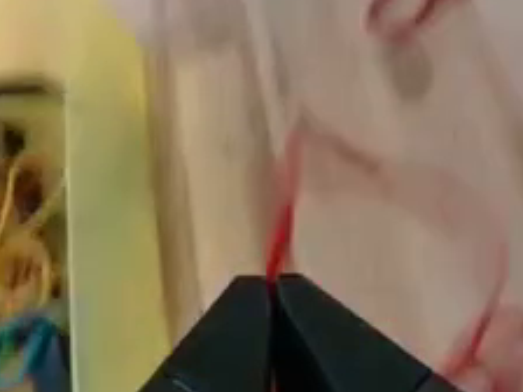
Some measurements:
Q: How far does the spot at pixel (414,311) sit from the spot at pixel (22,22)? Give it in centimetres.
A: 24.2 centimetres
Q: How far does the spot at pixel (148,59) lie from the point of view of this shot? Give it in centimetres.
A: 38.3 centimetres
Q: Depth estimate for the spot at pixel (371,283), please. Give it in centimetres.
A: 27.2 centimetres
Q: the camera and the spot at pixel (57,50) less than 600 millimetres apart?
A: Yes
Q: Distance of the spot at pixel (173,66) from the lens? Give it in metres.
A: 0.371 metres
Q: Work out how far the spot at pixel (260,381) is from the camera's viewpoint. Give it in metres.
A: 0.073 metres
